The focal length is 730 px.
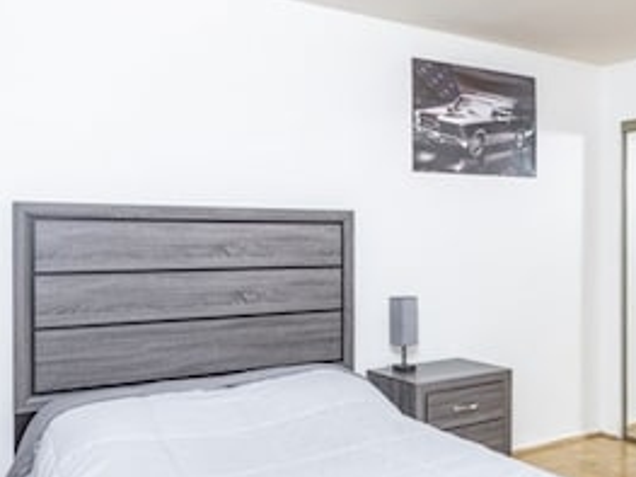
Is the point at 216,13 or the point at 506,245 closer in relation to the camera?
the point at 216,13

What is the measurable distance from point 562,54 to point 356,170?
5.53ft

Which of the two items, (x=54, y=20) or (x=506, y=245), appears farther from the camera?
(x=506, y=245)

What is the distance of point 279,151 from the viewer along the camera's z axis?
12.0ft

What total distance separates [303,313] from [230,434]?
919 mm

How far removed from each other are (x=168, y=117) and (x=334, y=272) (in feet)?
3.48

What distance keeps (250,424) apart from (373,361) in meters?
1.17

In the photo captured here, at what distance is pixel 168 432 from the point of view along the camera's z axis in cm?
271

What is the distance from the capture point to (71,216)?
3.13 metres

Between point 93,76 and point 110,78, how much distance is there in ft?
0.22

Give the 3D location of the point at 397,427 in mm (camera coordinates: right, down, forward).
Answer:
(334, 775, 2919)

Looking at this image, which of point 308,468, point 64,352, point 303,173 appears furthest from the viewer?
point 303,173

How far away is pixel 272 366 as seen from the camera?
3465 millimetres

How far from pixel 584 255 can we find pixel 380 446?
8.54 feet

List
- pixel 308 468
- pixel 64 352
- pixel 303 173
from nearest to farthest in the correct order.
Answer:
pixel 308 468 → pixel 64 352 → pixel 303 173

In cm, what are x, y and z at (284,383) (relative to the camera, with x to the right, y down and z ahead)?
(-13, 63, 314)

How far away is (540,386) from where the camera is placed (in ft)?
14.7

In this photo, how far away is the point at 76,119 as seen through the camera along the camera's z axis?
10.6 ft

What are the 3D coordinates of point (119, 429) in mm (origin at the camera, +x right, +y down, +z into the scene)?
(-686, 684, 2672)

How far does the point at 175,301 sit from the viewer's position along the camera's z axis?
3.28 m

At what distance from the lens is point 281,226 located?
3.54m

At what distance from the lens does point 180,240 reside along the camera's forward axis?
3.31 metres

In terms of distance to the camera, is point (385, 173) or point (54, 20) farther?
point (385, 173)
